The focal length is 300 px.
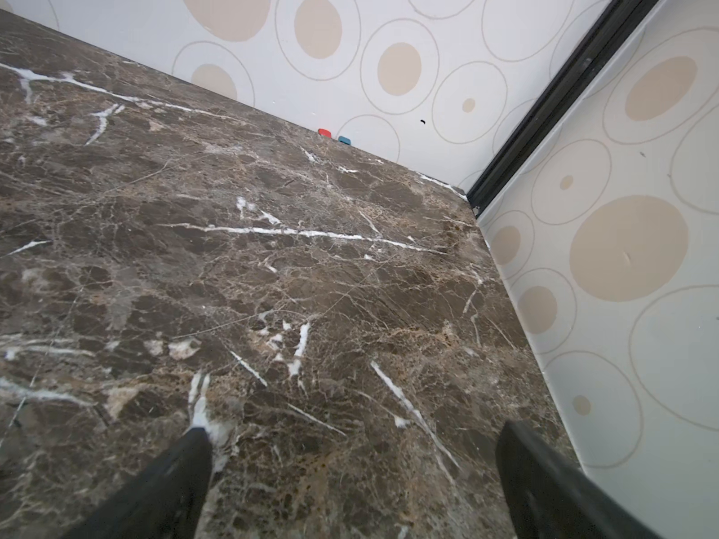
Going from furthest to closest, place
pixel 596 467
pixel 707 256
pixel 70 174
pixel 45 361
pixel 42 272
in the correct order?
pixel 596 467, pixel 707 256, pixel 70 174, pixel 42 272, pixel 45 361

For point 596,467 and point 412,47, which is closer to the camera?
point 596,467

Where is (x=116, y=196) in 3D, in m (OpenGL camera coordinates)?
(-0.184, 0.052, -0.225)

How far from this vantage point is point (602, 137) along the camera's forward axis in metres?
0.36

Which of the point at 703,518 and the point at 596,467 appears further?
the point at 596,467

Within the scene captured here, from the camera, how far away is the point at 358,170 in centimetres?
38.8

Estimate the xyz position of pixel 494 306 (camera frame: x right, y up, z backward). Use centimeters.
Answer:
(14.4, -3.7, -32.4)

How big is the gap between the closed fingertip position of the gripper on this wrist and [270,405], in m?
0.10

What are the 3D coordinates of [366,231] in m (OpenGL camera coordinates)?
(0.007, 0.037, -0.318)

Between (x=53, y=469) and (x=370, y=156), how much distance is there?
1.317 feet

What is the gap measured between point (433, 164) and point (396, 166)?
0.09 metres

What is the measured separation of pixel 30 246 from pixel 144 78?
0.782 ft

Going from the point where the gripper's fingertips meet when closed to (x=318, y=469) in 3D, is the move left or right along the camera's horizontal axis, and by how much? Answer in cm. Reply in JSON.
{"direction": "left", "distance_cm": 2.3}

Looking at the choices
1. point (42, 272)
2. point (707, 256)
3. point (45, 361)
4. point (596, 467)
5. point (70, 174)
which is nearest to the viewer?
point (45, 361)

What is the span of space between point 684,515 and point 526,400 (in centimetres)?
12.9

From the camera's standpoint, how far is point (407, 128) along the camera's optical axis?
0.45 metres

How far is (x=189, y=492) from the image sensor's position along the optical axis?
0.270ft

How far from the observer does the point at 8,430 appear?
132mm

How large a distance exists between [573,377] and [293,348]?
0.31 meters

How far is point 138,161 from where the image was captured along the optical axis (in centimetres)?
25.4

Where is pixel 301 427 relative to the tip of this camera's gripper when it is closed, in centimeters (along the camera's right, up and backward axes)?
(-3.4, -3.7, -8.4)

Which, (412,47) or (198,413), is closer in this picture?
(198,413)

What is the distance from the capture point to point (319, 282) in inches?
9.92

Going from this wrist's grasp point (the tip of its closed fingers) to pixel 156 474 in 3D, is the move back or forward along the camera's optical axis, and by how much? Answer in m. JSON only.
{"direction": "back", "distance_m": 0.025}

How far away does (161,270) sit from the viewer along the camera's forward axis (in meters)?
0.20

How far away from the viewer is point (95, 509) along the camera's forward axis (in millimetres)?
128

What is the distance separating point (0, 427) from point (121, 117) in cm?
25.4
